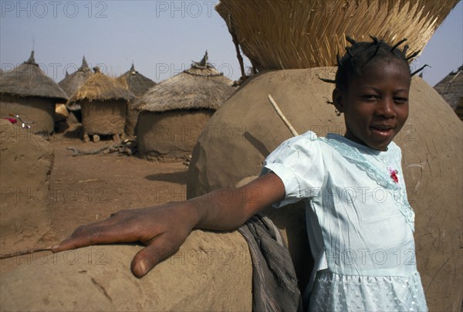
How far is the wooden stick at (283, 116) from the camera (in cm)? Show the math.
Edges: (267, 95), (296, 136)
True size: about 27.4 cm
Apparent size = sqrt((296 - 267)^2 + (136 - 95)^2) = 50 px
Focal length: about 380 px
Distance from the camera = focal length * true size / apparent size = 380 * 27.4 / 50 = 208.2 cm
